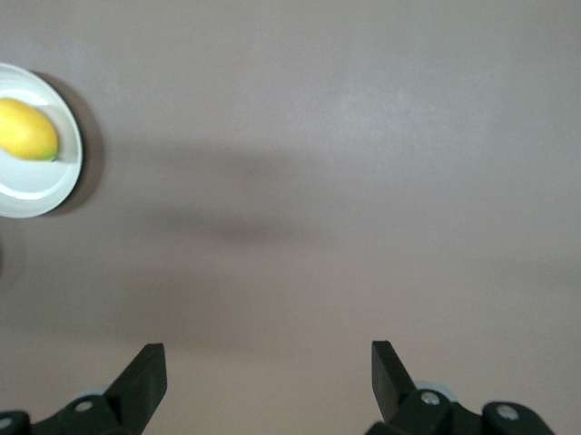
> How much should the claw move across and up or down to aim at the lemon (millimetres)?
left 303 millimetres / up 127 millimetres
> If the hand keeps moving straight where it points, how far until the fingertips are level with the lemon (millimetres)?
274 millimetres
